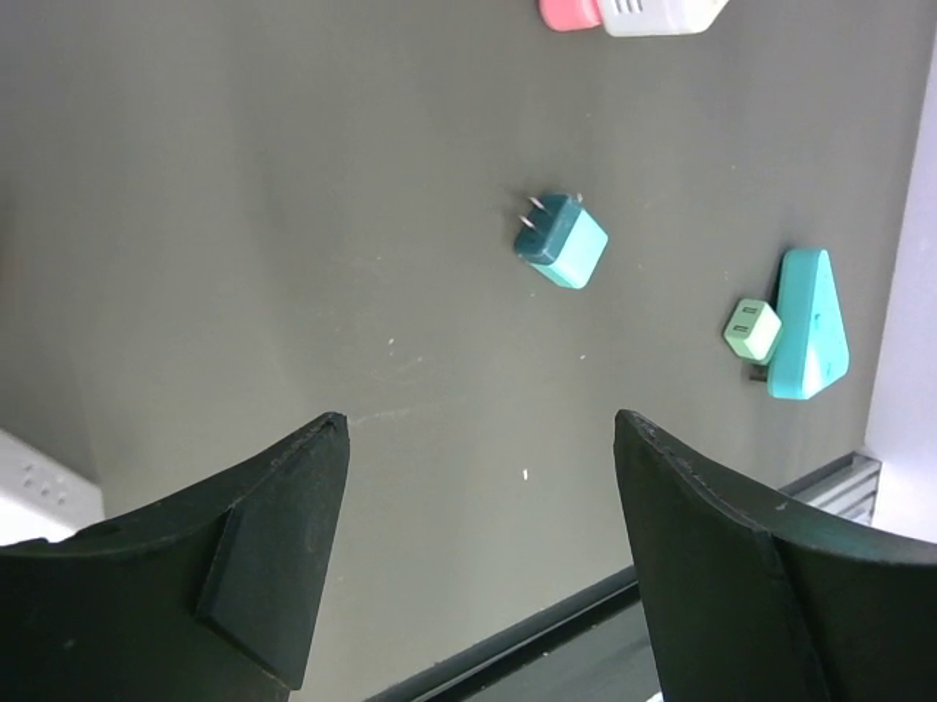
[request] Quick check: width of the cube located at 753,329?
[reply] Approx. 44mm
[request] Would a 110mm slot accommodate the teal plug located at 561,240 widthwise? Reply YES or NO.
[reply] YES
[request] The teal plug located at 561,240 vs the white power strip located at 47,503, which is nearer the lens?
[reply] The white power strip
[request] Please report the distance between the lens and the cube located at 753,329.
[reply] Approx. 471mm
